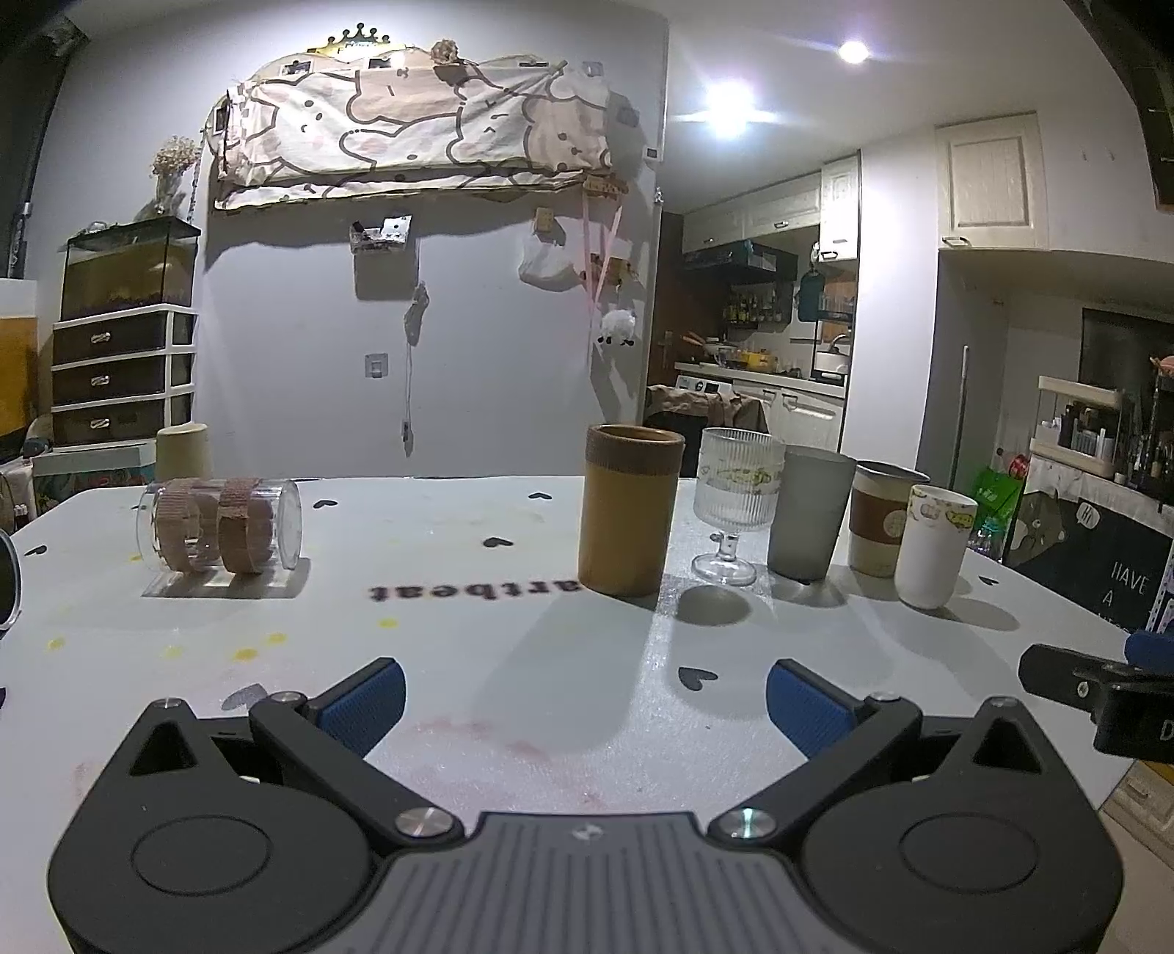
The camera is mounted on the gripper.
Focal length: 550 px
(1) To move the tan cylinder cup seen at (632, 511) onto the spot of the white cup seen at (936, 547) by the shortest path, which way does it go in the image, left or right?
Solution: Right.
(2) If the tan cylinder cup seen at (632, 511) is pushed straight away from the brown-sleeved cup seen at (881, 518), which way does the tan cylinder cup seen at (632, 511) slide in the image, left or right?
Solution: Left.
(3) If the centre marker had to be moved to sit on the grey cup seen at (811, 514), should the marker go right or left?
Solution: Right.
